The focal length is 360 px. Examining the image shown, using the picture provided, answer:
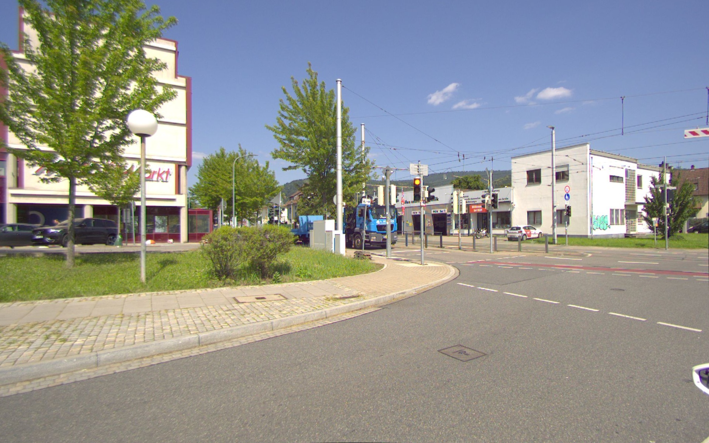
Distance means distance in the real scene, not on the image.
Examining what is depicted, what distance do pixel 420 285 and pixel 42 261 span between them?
30.1 ft

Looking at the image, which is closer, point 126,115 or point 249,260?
point 126,115

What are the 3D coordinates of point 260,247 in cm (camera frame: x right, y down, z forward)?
(-227, 51, 852)

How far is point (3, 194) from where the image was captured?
2938 centimetres

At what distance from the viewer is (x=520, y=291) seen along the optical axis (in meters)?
8.08

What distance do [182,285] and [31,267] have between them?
3.59 metres

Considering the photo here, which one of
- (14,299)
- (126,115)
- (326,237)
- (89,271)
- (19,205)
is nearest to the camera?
(14,299)

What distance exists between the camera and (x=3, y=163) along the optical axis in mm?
28807

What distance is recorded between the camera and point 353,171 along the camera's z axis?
2386 centimetres

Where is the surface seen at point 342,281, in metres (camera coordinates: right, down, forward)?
(-0.34, 1.27, 8.40)

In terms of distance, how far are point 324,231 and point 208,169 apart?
37.5 metres

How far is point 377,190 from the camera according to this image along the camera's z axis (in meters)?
16.9

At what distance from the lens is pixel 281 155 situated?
78.0 feet

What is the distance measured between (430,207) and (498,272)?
4228 centimetres

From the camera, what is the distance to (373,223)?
2375cm

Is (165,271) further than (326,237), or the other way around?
(326,237)

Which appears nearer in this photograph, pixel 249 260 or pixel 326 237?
pixel 249 260

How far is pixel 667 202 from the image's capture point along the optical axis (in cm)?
3031

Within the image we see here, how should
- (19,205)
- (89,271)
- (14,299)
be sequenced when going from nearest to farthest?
1. (14,299)
2. (89,271)
3. (19,205)

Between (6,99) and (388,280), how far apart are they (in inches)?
364

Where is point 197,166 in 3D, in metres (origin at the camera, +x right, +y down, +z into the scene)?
(-25.68, -8.86, 58.20)

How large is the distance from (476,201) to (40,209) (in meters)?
45.8

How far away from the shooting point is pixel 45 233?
64.5ft
